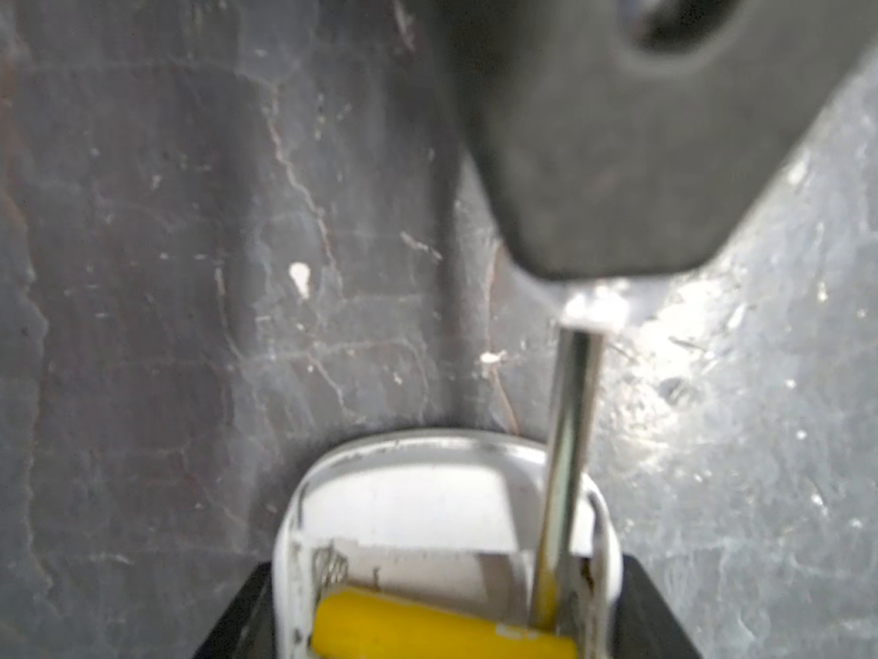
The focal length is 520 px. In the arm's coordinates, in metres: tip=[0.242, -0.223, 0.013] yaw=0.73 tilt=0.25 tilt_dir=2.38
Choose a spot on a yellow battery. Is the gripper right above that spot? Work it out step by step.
Yellow battery: pixel (446, 644)
Where the gripper would land: (438, 598)
Offset right in the picture ≈ 0.001 m
Offset up in the picture ≈ 0.003 m
Picture right, in the arm's axes = (cos(yaw), sin(yaw)) = (cos(0.73), sin(0.73)) = (0.745, 0.667)
Picture up, in the arm's axes = (-sin(yaw), cos(yaw)) = (-0.667, 0.745)
Move = offset right · picture right + offset up · picture up = 0.001 · (0.745, 0.667) + 0.003 · (-0.667, 0.745) = (-0.001, 0.003) m
New position = tip + move = (0.242, -0.223) + (-0.001, 0.003) = (0.241, -0.220) m
Length of the move = √((-0.001)² + 0.003²) = 0.003 m
Lined up (within 0.02 m)? 0.003 < 0.02, so yes
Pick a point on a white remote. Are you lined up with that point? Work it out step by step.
White remote: pixel (415, 500)
Where the gripper would land: (438, 598)
Offset right in the picture ≈ -0.003 m
Offset up in the picture ≈ 0.025 m
Picture right, in the arm's axes = (cos(yaw), sin(yaw)) = (cos(0.73), sin(0.73)) = (0.745, 0.667)
Picture up, in the arm's axes = (-sin(yaw), cos(yaw)) = (-0.667, 0.745)
Move = offset right · picture right + offset up · picture up = -0.003 · (0.745, 0.667) + 0.025 · (-0.667, 0.745) = (-0.019, 0.017) m
New position = tip + move = (0.242, -0.223) + (-0.019, 0.017) = (0.223, -0.206) m
Length of the move = √((-0.019)² + 0.017²) = 0.025 m
Lined up (within 0.02 m)? 0.025 ≥ 0.02, so no
